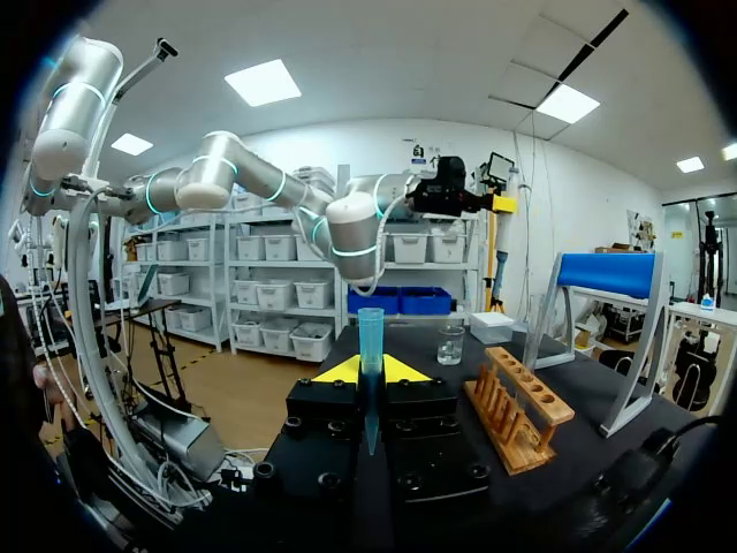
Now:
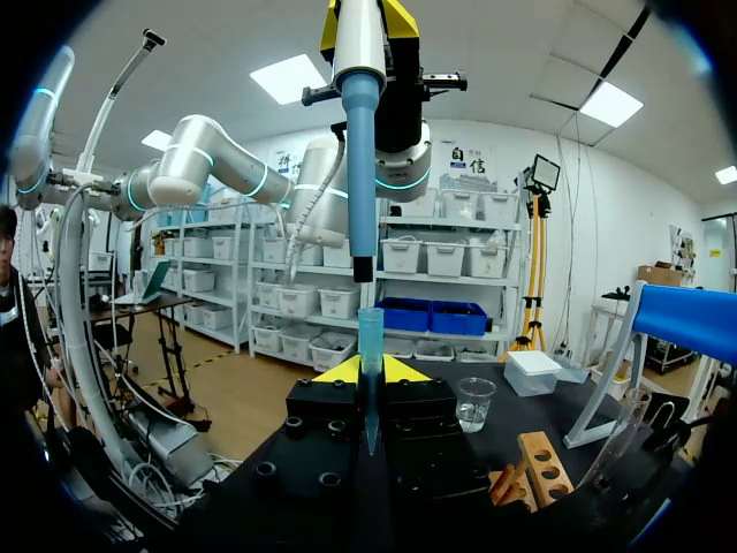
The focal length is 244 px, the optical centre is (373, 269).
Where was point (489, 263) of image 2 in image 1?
[450, 249]
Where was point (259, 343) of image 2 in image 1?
[240, 340]
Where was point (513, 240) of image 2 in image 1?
[471, 228]
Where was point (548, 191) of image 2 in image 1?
[503, 184]
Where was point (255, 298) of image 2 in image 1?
[232, 296]
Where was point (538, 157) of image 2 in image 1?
[493, 154]
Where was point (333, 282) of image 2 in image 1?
[306, 275]
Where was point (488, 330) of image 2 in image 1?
[454, 309]
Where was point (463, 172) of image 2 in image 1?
[423, 167]
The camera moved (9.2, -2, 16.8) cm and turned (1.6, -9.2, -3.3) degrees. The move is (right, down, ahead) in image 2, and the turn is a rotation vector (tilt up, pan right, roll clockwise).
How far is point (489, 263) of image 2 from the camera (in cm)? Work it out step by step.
Same point in image 1: (450, 249)
Lens distortion: too large to triangulate
Depth ≈ 159.9 cm
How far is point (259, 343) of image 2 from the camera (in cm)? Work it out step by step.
Same point in image 1: (240, 340)
Lens distortion: too large to triangulate
Depth ≈ 208.7 cm
